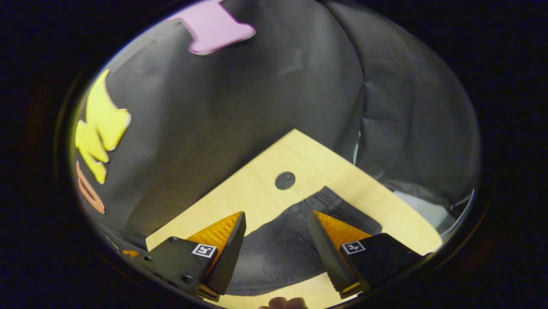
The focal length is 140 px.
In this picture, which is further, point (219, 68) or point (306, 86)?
point (306, 86)

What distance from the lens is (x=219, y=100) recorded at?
0.272m

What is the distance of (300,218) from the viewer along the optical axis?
0.233 metres

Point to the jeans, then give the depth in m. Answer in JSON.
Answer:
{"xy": [282, 249], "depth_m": 0.203}

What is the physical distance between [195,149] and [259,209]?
0.237 meters

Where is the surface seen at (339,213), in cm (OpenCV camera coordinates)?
(11.5, 11.1, 20.7)

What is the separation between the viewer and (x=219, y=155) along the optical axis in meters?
0.365

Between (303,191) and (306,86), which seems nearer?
(303,191)

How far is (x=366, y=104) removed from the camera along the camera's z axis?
1.547ft

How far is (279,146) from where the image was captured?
0.424 m

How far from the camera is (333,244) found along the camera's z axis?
73 millimetres

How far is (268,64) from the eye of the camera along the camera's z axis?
266mm

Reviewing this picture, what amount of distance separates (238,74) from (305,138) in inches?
10.71

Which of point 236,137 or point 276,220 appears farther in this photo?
point 236,137

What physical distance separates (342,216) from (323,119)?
0.370 metres

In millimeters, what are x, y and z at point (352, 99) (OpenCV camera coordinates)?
(304, -257, 430)

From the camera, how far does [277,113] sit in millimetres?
379

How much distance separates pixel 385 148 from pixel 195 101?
0.841 metres
